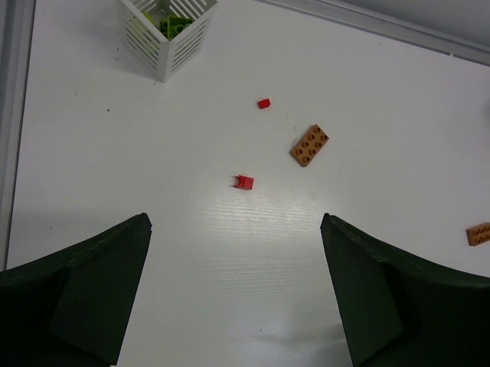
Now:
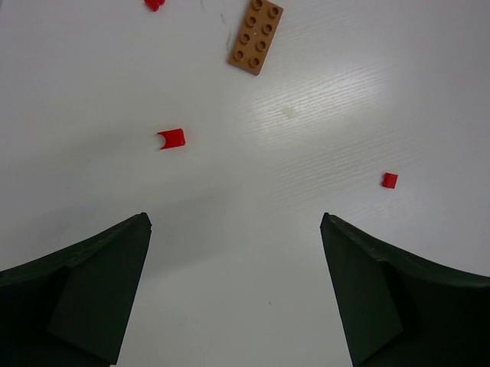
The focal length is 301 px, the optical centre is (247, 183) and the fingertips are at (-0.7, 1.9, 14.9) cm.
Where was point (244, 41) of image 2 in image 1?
[305, 146]
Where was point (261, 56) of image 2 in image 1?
[311, 157]
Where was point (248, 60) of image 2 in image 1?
[303, 157]
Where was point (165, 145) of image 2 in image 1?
[237, 185]
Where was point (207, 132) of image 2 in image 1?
[264, 188]
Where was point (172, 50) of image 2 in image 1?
[261, 133]
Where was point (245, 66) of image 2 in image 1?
[300, 159]
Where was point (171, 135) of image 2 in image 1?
[245, 180]
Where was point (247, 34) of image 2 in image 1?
[308, 142]
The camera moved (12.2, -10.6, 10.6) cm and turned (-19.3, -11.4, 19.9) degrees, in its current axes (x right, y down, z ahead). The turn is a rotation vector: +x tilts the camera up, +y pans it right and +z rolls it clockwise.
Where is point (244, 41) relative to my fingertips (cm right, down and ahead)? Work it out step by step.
In image 1: (305, 146)
Lens distortion: small
Corrected for the turn = (305, 146) rotated by (19.3, 11.4, -19.9) degrees = (342, -4)
Disparity in x = 342 - 244 = 98 px
Pixels from centre = 342 - 247 = 95 px
Depth = (focal length × move right - pixels from centre × move ahead) / disparity = (301 × 12.2 - 95 × 10.6) / 98 = (3672.2 - 1007) / 98 = 2665.2 / 98 = 27.2 cm
Right of the camera = (x - centre x) × depth / focal length = (244 - 247) × 27.2 / 301 = -0.3 cm
Down from the camera = (y - centre y) × depth / focal length = (41 - 183) × 27.2 / 301 = -12.8 cm
From the fingertips = (right, down, depth) - fingertips = (-0.3, -12.8, 27.2) - (-0.7, 1.9, 14.9) = (0.4, -14.7, 12.3) cm
Between the fingers? no
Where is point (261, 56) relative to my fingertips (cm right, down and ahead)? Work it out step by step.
In image 1: (311, 157)
Lens distortion: small
Corrected for the turn = (311, 157) rotated by (19.3, 11.4, -19.9) degrees = (353, 7)
Disparity in x = 353 - 261 = 92 px
Pixels from centre = 353 - 247 = 106 px
Depth = (focal length × move right - pixels from centre × move ahead) / disparity = (301 × 12.2 - 106 × 10.6) / 92 = (3672.2 - 1123.6) / 92 = 2548.6 / 92 = 27.7 cm
Right of the camera = (x - centre x) × depth / focal length = (261 - 247) × 27.7 / 301 = 1.3 cm
Down from the camera = (y - centre y) × depth / focal length = (56 - 183) × 27.7 / 301 = -11.7 cm
From the fingertips = (right, down, depth) - fingertips = (1.3, -11.7, 27.7) - (-0.7, 1.9, 14.9) = (2.0, -13.6, 12.8) cm
Between the fingers? no
